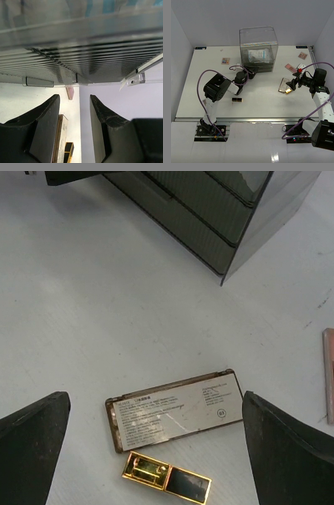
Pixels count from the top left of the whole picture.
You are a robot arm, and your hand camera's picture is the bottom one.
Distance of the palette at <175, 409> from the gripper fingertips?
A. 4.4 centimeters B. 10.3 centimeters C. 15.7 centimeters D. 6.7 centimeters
C.
